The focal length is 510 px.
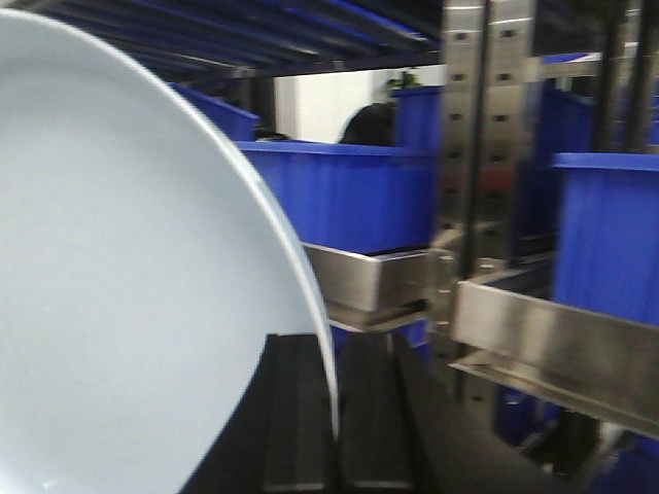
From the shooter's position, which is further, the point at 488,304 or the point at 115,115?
the point at 488,304

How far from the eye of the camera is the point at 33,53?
137 mm

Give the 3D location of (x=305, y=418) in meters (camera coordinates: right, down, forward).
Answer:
(-0.004, 0.031, 0.083)

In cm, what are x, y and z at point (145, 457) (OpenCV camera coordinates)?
(-5.4, 6.7, 15.1)

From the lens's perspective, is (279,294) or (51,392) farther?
(51,392)

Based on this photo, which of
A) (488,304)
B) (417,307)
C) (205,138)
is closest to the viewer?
(205,138)

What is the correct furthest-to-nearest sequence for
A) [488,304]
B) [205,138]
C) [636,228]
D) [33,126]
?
[488,304] → [636,228] → [33,126] → [205,138]

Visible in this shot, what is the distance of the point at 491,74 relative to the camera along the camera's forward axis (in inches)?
25.48

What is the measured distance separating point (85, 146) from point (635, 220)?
19.51 inches

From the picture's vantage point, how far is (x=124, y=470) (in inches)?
6.03

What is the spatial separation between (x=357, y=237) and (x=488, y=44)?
1.056ft

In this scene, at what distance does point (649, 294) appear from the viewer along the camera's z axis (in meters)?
0.48

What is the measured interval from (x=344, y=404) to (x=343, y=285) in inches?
25.71

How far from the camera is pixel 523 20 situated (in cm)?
61.3

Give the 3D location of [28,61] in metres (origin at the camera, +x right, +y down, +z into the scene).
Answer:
(-0.082, -0.046, 0.140)

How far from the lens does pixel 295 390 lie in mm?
91

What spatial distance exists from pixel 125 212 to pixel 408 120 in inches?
37.24

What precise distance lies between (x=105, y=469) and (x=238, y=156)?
110 millimetres

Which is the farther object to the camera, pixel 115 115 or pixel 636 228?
pixel 636 228

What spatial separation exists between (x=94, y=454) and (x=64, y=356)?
0.102 feet

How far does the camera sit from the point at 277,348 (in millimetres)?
105

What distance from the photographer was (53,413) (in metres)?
0.16

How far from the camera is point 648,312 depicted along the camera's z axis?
48.1cm
